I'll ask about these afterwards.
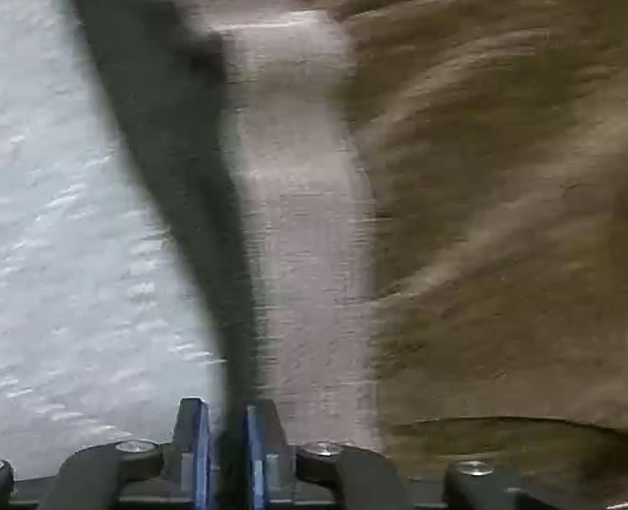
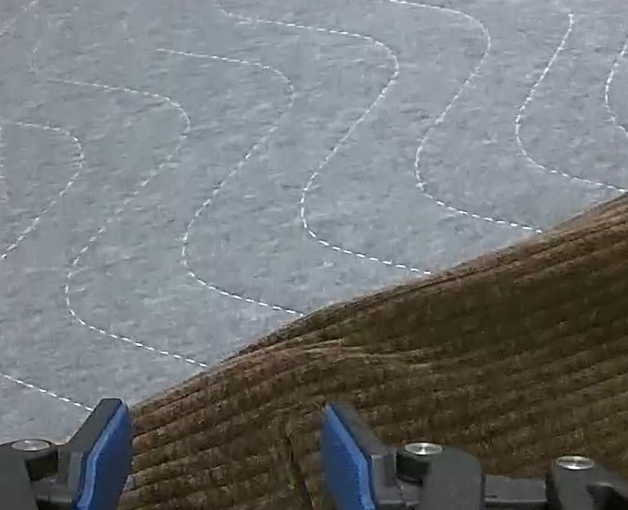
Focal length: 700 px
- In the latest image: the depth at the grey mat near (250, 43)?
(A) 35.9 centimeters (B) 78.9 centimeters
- (A) 35.9 centimeters
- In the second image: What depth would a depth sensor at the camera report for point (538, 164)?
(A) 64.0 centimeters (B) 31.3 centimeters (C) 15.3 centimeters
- (B) 31.3 centimeters
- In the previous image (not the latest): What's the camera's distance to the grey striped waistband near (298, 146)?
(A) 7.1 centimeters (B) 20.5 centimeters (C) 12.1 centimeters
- (B) 20.5 centimeters
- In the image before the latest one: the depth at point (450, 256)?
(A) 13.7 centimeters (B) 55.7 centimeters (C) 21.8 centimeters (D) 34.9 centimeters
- (C) 21.8 centimeters
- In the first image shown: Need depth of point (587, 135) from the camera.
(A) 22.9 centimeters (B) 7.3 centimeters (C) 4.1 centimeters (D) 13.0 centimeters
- (A) 22.9 centimeters
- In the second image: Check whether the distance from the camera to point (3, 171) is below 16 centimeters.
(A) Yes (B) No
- (B) No
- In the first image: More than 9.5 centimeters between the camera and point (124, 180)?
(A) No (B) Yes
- (B) Yes
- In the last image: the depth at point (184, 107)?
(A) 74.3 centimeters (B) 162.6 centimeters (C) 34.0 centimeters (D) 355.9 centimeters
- (C) 34.0 centimeters
